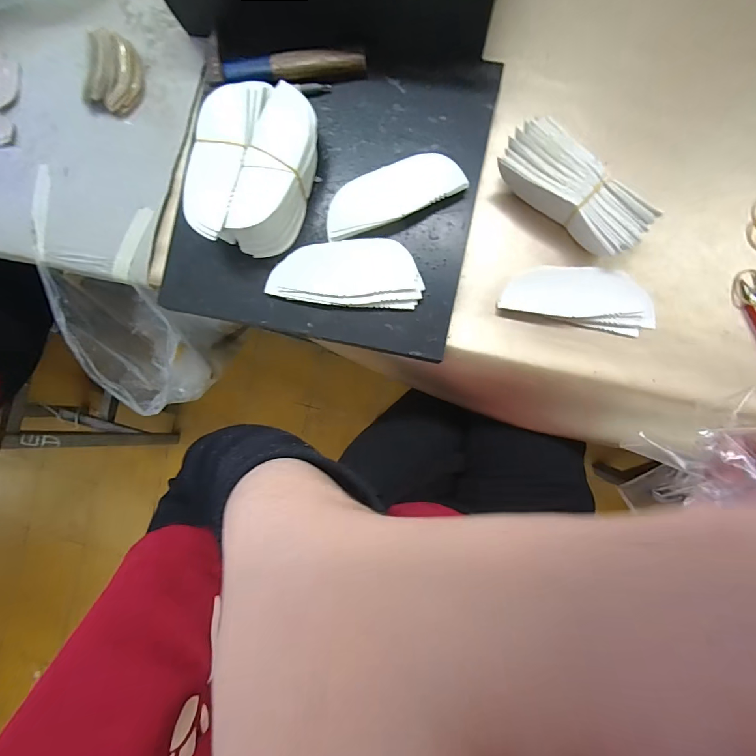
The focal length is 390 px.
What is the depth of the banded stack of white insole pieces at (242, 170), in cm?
37.4
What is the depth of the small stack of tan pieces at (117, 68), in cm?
42.9
